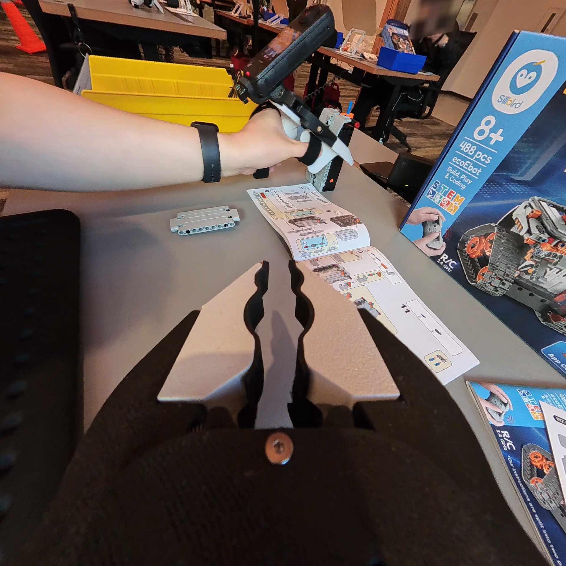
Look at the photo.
Which of the surface at (100,193) and the surface at (23,45) is at the greater distance from the camera?
The surface at (23,45)
Identify the one closer to the camera: the surface at (96,262) or the surface at (318,64).
The surface at (96,262)
Next: the surface at (78,86) or the surface at (243,63), which is closer to the camera?
The surface at (78,86)
Can you tell how far the surface at (283,16) is from the camera?
2.6 metres
